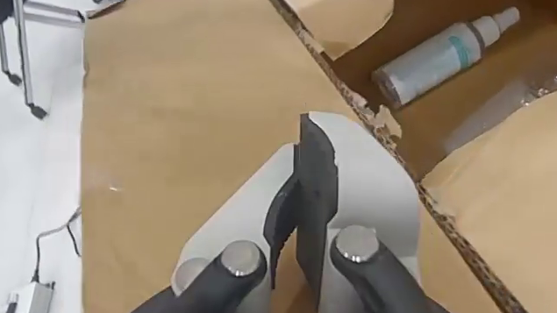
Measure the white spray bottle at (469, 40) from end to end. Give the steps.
Physical size ≈ 14.3 cm
Edges: (381, 92), (519, 12)
Size in pixels = √((519 − 381)² + (92 − 12)²) = 160 px
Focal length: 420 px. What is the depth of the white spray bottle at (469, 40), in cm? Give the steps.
Distance from the camera = focal length × physical size ÷ size in pixels = 420 × 14.3 ÷ 160 = 37.5 cm
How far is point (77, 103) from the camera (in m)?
1.765
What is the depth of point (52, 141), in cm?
167.7
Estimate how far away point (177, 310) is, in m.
0.075
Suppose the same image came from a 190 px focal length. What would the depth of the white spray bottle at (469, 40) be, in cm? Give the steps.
Distance from the camera = focal length × physical size ÷ size in pixels = 190 × 14.3 ÷ 160 = 17.0 cm
